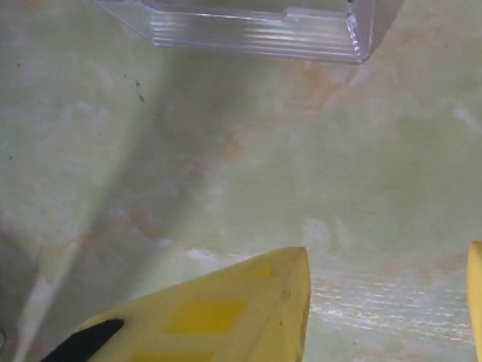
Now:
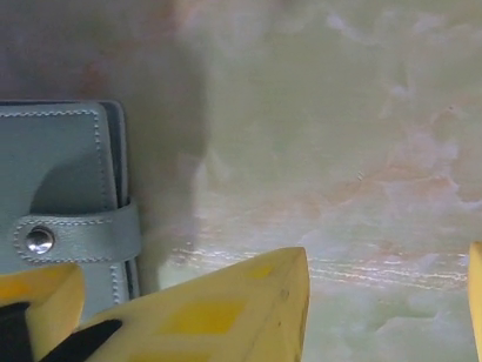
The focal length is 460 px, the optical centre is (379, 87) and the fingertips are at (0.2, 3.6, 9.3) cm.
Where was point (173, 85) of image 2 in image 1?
[307, 157]
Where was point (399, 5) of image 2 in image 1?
out of view
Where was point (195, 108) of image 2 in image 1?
[326, 179]
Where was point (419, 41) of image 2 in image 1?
out of view
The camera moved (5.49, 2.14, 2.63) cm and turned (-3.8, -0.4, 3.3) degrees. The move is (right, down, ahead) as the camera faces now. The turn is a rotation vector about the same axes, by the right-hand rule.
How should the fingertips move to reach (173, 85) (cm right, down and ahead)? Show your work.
In image 1: (307, 157)
Lens distortion: small
Corrected for the turn = (307, 157) rotated by (3.8, 0.4, -3.3) degrees = (314, 130)
Disparity in x = 314 − 173 = 141 px
Pixels from centre = 314 − 379 = -65 px
Depth = (focal length × move right − pixels from centre × move ahead) / disparity = (460 × 5.49 − (-65) × 2.63) / 141 = (2525.4 − (-170.95)) / 141 = 2696.35 / 141 = 19.1 cm
Right of the camera = (x − centre x) × depth / focal length = (173 − 379) × 19.1 / 460 = -8.6 cm
Down from the camera = (y − centre y) × depth / focal length = (85 − 87) × 19.1 / 460 = -0.1 cm
Offset = (right, down, depth) − fingertips = (-8.6, -0.1, 19.1) − (0.2, 3.6, 9.3) = (-8.8, -3.7, 9.8) cm
Is that point where the fingertips would close? no
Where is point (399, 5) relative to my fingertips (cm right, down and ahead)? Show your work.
In image 1: out of view, so can't triangulate
Depth by eye ≈ 17.3 cm
Right of the camera = (x − centre x) × depth / focal length = (399 − 379) × 17.3 / 460 = 0.8 cm
Down from the camera = (y − centre y) × depth / focal length = (5 − 87) × 17.3 / 460 = -3.1 cm
Offset = (right, down, depth) − fingertips = (0.8, -3.1, 17.3) − (0.2, 3.6, 9.3) = (0.6, -6.7, 8.0) cm
Is that point where the fingertips would close? no
